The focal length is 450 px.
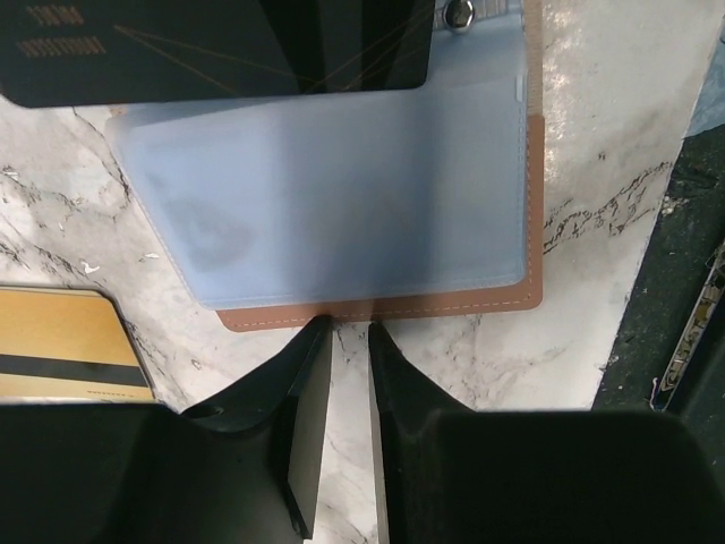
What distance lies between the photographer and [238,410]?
7.4 cm

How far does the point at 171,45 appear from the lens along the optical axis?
0.076 m

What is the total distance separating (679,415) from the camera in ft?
0.537

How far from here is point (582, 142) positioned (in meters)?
0.106

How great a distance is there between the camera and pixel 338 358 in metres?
0.162

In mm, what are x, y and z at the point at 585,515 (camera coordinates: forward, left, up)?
(29, -15, -16)

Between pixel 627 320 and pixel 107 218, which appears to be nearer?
pixel 107 218

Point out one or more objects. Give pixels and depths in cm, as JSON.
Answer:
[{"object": "card holder", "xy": [453, 304], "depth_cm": 13.8}, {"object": "black card", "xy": [170, 45], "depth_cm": 7.6}, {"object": "counter", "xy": [510, 374], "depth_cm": 15.6}]

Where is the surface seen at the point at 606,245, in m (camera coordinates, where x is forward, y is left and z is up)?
(0.122, -0.067, 0.009)

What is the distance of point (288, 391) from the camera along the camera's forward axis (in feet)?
0.280

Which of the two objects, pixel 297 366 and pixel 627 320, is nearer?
pixel 297 366

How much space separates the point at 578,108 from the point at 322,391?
3.72 inches

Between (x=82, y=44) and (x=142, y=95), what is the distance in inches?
0.48

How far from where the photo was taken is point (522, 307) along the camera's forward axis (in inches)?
5.42

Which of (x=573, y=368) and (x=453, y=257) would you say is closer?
(x=453, y=257)

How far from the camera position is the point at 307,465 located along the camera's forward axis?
3.69 inches

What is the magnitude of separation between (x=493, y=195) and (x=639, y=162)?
0.127 ft

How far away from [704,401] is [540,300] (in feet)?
0.259
